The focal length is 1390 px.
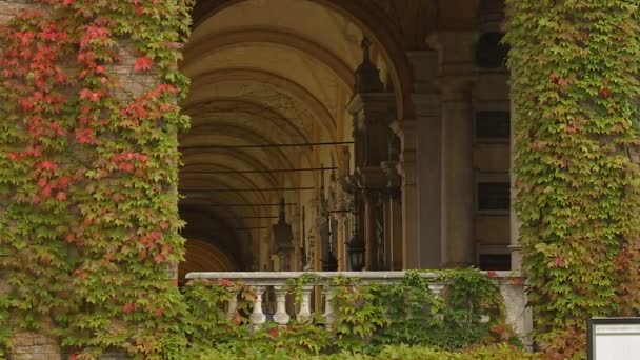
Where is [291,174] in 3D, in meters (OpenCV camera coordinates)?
(-0.97, -0.19, 46.56)

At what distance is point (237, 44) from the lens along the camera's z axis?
31.7 m

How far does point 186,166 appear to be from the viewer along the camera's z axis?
54.5m

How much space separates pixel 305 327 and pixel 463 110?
9.81 meters

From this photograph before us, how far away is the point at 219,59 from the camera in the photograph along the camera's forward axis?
116 ft

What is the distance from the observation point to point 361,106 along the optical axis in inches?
1115

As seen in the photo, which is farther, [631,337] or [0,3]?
[0,3]

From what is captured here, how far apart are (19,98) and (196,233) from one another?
169 ft

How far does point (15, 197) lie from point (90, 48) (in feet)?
5.36

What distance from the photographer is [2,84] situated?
1380 centimetres

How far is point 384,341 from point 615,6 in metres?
4.31

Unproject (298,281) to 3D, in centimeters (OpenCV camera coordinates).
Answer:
(-22, 105, 1448)

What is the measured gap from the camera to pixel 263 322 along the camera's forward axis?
14477 mm

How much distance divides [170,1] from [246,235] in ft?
155

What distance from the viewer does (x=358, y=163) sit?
30.2 metres

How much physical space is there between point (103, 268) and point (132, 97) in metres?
1.74

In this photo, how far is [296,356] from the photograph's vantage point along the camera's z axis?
14.3 meters

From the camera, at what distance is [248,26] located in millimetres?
31453

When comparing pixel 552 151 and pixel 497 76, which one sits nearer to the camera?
pixel 552 151

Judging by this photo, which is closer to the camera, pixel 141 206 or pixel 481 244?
pixel 141 206

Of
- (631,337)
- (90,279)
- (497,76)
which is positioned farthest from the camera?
(497,76)

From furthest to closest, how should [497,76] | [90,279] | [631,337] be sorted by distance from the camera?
1. [497,76]
2. [90,279]
3. [631,337]

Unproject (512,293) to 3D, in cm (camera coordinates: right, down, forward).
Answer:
(208, 123, 1513)
